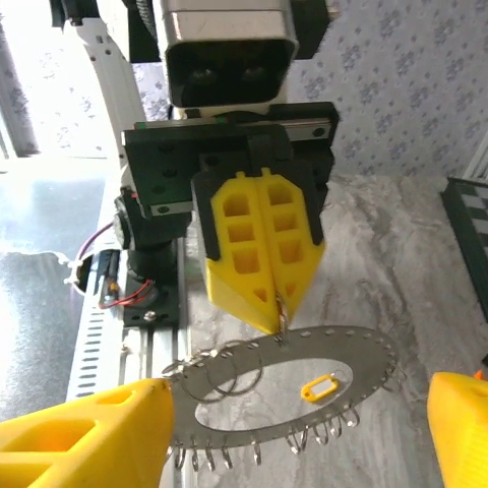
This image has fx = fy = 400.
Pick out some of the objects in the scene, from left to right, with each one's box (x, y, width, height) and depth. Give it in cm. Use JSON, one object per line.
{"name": "metal key ring", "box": [274, 294, 16, 55], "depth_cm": 16.0}
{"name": "yellow key tag", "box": [301, 374, 38, 29], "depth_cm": 48.7}

